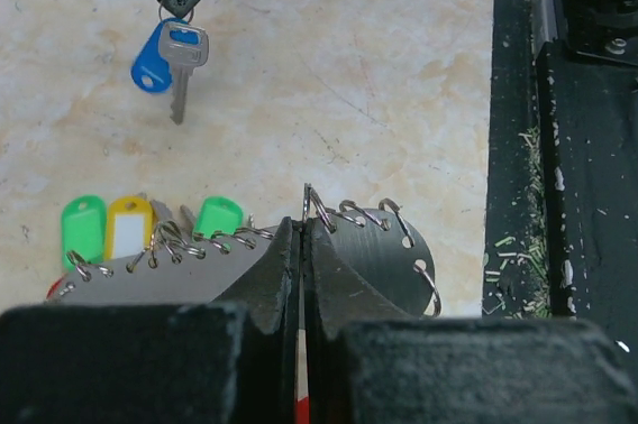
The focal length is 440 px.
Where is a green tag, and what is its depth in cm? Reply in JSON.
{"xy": [84, 215], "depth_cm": 22.3}
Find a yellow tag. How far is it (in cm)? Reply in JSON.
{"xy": [129, 218], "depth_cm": 22.2}
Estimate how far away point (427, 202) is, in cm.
24.8
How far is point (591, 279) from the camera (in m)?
0.223
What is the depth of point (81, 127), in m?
0.266
